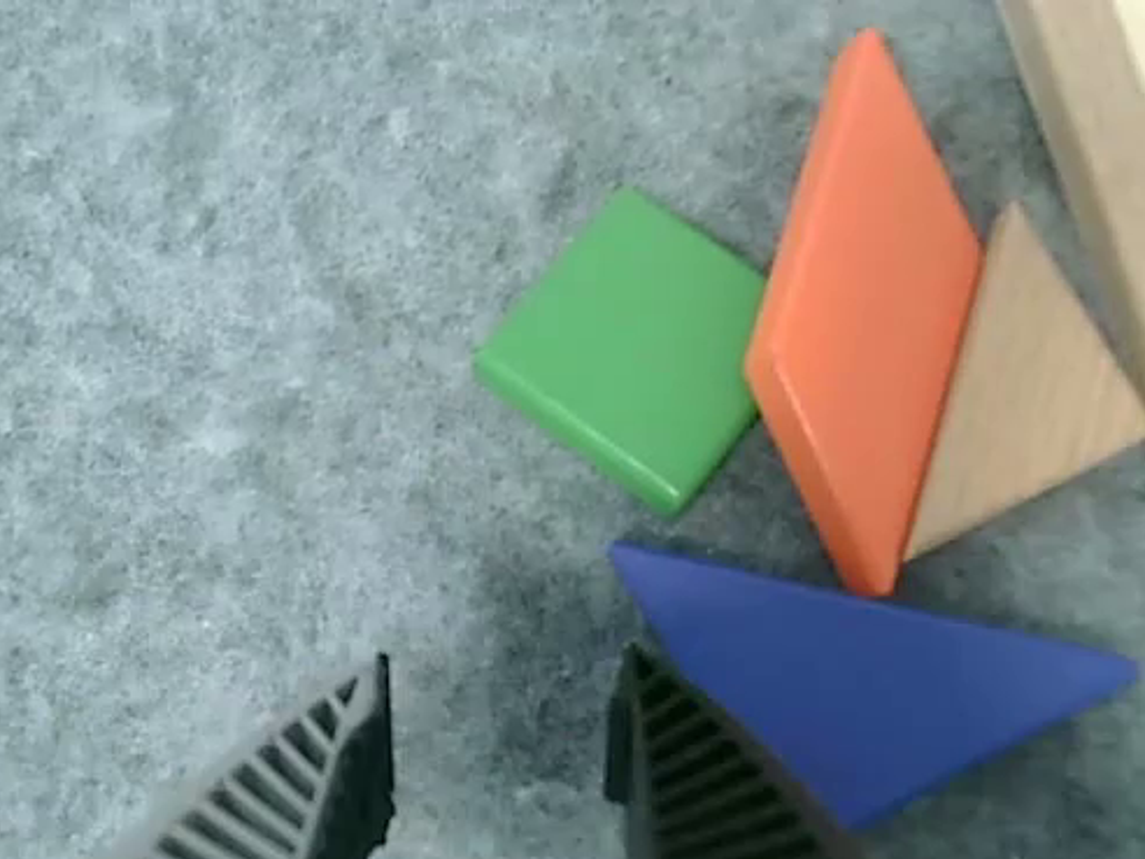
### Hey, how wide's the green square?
1.3 in

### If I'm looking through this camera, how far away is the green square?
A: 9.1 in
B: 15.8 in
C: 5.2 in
C: 5.2 in

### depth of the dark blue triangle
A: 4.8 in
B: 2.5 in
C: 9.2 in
A: 4.8 in

